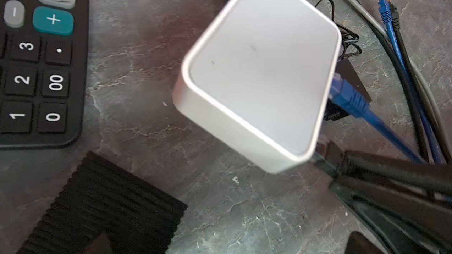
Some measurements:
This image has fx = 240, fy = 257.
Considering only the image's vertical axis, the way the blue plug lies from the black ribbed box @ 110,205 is up.
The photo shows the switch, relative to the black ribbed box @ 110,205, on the right.
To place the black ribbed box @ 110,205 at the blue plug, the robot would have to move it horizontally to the right in the image.
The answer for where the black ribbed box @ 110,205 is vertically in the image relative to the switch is down.
